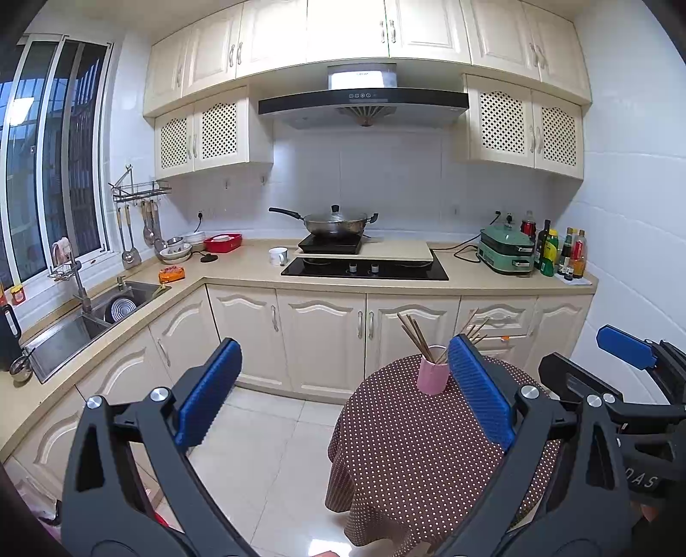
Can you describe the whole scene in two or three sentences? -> This is a kitchen with cream-coloured cabinets, a long beige countertop, and a sink beside a window on the left. A covered pan sits at the cooktop beneath a dark range hood, with bottles and a green appliance to the right. In front is a table with a dotted brown cloth, and dark gripper arms with blue pads reach into view.
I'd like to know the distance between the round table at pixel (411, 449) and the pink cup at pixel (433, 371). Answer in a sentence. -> The estimated distance from the pink cup at pixel (433, 371) to the round table at pixel (411, 449) is 0.194 m.
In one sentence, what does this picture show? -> It shows a home kitchen seen through a wide-angle camera, with robotic gripper arms in the foreground.
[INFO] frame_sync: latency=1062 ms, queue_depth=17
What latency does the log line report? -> The log line reports a latency of 1062 ms.
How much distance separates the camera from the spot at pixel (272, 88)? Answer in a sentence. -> Relative to the camera, the spot at pixel (272, 88) sits at a depth of 1.150 m.
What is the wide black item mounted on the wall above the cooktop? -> It is a range hood.
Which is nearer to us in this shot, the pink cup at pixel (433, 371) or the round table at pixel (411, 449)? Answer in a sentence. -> Between the pink cup at pixel (433, 371) and the round table at pixel (411, 449), the lens is nearest to the round table.
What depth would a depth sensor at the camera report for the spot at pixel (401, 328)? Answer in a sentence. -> By my estimate, the spot at pixel (401, 328) is 1.093 m from the camera.
